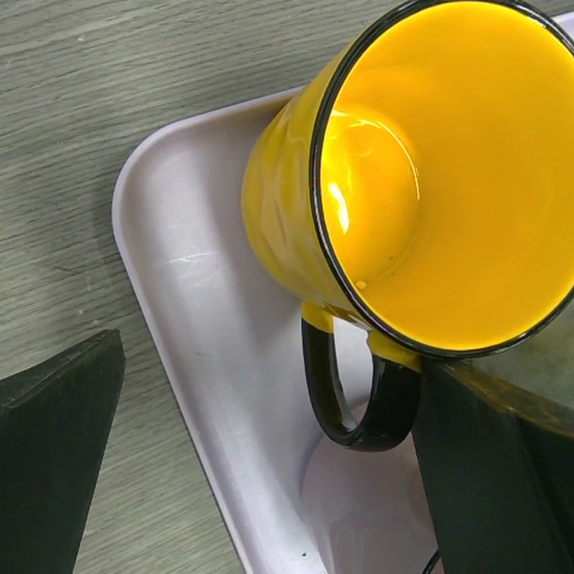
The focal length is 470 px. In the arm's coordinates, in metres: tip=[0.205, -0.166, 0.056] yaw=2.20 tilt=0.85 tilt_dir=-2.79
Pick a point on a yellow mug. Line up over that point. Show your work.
Yellow mug: pixel (429, 190)
Spot straight below the gripper: (230, 324)
Offset right in the image ≈ 0.074 m
Offset up in the image ≈ 0.054 m
Image right, in the arm's axes = (cos(yaw), sin(yaw)) = (cos(2.20), sin(2.20)) = (-0.589, 0.808)
Image up, in the arm's axes = (-sin(yaw), cos(yaw)) = (-0.808, -0.589)
Move = offset right × image right + offset up × image up = 0.074 × (-0.589, 0.808) + 0.054 × (-0.808, -0.589) = (-0.087, 0.028) m
Target = tip + move = (0.205, -0.166) + (-0.087, 0.028) = (0.118, -0.138) m
Distance to move = √((-0.087)² + 0.028²) = 0.091 m
Lined up before the move (within 0.02 m)? 0.091 ≥ 0.02, so no
